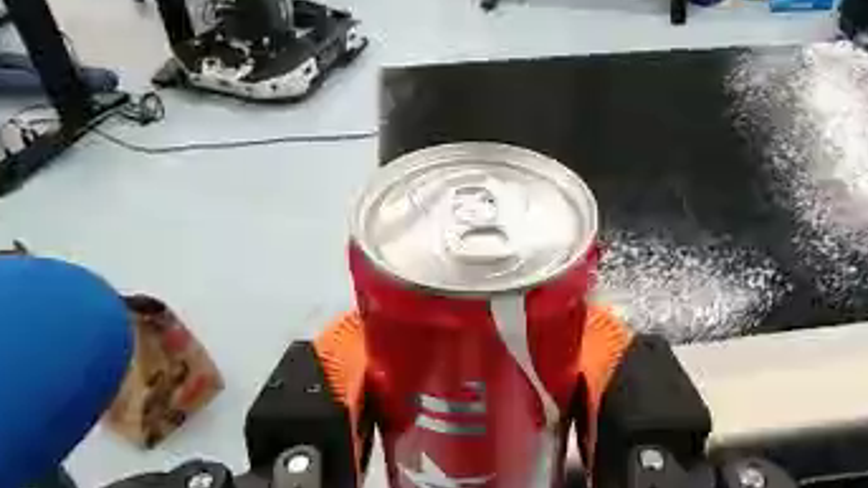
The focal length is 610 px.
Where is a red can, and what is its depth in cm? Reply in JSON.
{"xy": [471, 233], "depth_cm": 13.4}
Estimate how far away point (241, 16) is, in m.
2.161
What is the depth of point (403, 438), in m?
0.153
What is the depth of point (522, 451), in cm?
15.4
